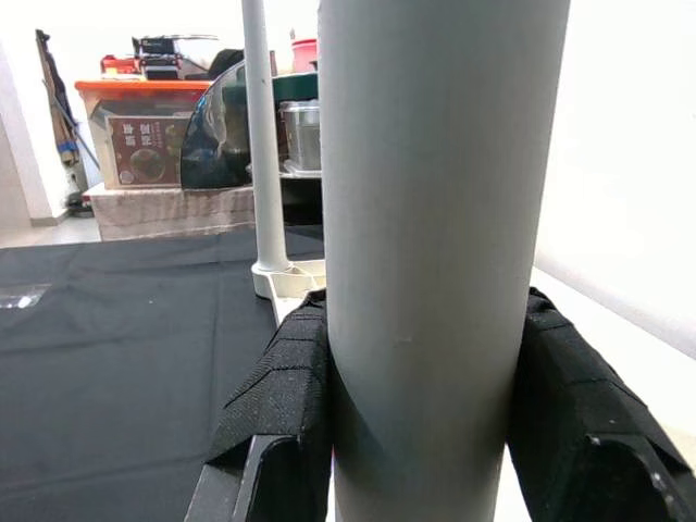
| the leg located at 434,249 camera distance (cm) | 6.1 |
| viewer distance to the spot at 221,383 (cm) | 43.0 |
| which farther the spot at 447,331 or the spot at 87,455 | spot at 87,455 |
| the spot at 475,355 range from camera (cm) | 6.6 |
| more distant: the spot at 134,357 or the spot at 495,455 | spot at 134,357 |
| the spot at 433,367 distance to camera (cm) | 6.6 |
